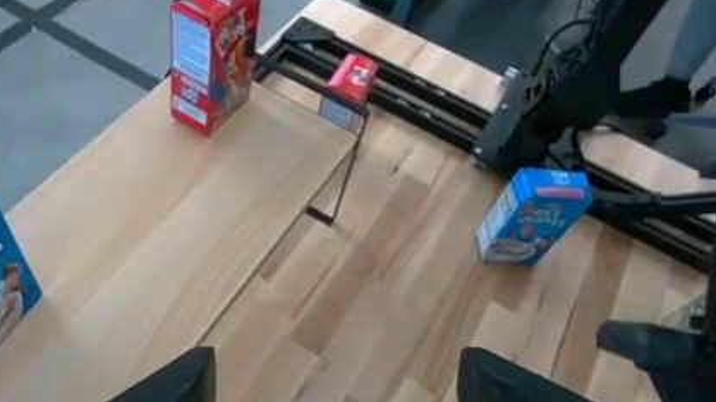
<question>how long is the thing, the blue box located at x=531, y=213
Measure in meters.</question>
<answer>0.139m</answer>
<question>Distance of the shelf located at x=170, y=222 from the lens (meters)?</question>
<answer>0.473m</answer>
<question>Report the depth value at the blue box located at x=531, y=213. Measure in meters.</question>
<answer>0.603m</answer>
